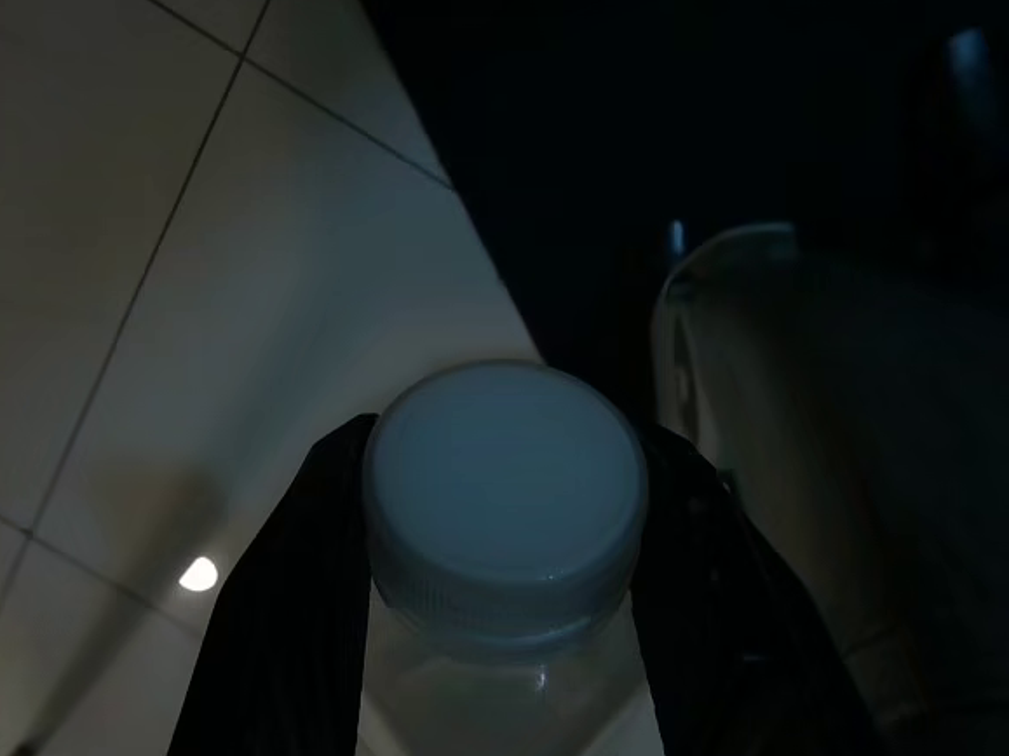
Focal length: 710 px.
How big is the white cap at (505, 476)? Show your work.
Actual span ~ 3.8 cm
Edge pixels: (505, 361), (505, 657)
Span in pixels = 657 - 361 = 296 px
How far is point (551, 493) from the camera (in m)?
0.083
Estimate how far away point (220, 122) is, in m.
0.657
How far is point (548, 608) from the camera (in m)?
0.077
